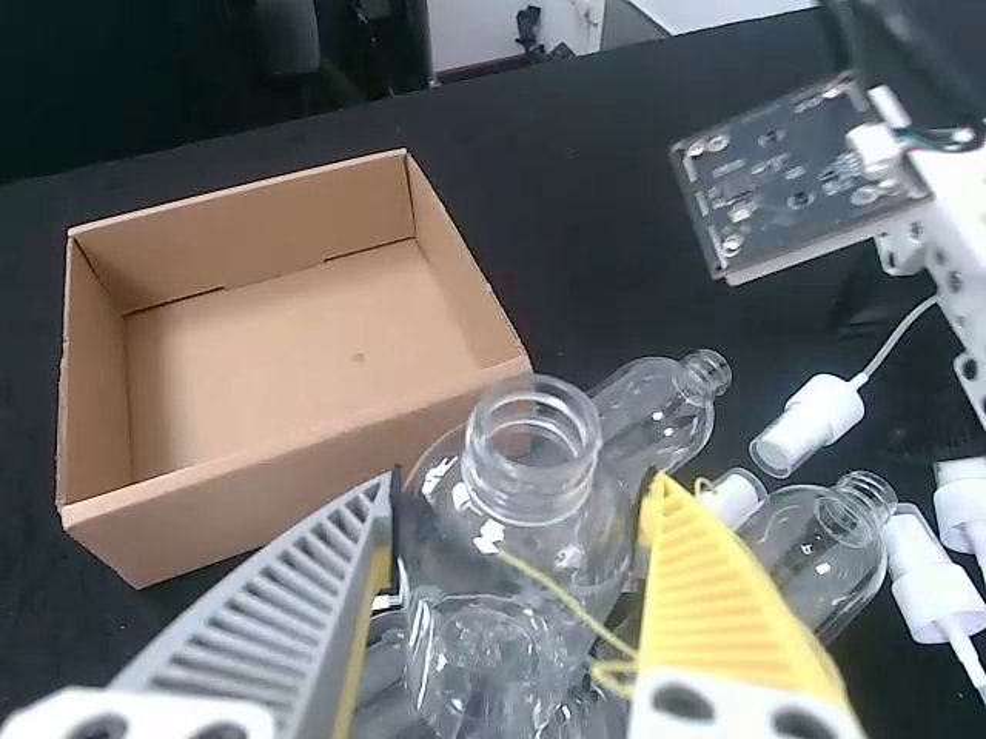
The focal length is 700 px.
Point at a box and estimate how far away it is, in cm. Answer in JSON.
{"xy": [310, 493], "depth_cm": 24.3}
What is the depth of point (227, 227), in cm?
33.3
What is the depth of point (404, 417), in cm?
22.8
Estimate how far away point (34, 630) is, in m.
0.252
